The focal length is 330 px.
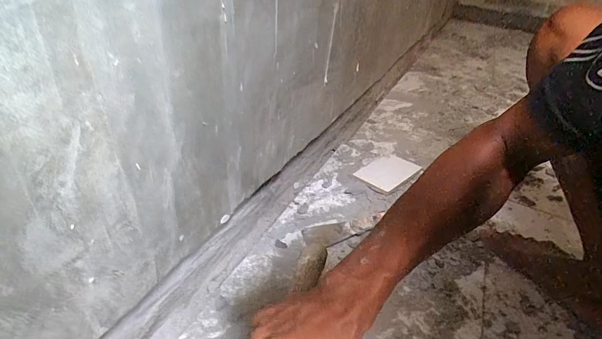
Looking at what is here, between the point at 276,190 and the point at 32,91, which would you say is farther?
the point at 276,190

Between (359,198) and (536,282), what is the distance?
0.30 meters

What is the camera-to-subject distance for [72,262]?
24.0 cm

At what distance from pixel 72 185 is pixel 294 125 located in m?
0.34

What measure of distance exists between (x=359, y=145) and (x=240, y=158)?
0.45 meters

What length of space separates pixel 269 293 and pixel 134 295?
0.19 meters

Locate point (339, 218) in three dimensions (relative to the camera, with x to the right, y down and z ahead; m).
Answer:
(0.069, 0.089, 0.590)

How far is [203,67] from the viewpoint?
29.4cm

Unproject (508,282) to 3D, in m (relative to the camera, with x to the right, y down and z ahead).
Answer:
(0.319, 0.173, 0.505)

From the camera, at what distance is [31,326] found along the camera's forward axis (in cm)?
22.9

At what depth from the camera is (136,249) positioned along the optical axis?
0.968ft

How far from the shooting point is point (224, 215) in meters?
0.42

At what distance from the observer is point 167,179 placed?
0.30 meters

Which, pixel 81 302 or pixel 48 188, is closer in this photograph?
pixel 48 188

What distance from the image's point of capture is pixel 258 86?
37.4 centimetres

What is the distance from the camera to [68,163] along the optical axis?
210mm

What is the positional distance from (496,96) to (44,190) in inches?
53.51

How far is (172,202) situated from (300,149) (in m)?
0.29

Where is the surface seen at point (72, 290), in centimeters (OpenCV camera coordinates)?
(-17.3, 9.1, 24.9)

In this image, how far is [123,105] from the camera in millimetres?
231

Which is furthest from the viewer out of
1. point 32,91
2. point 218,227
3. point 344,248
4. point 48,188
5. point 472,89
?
point 472,89

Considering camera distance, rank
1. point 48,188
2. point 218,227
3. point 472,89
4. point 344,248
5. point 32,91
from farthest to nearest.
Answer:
point 472,89 → point 344,248 → point 218,227 → point 48,188 → point 32,91

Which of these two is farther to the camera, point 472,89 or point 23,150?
point 472,89
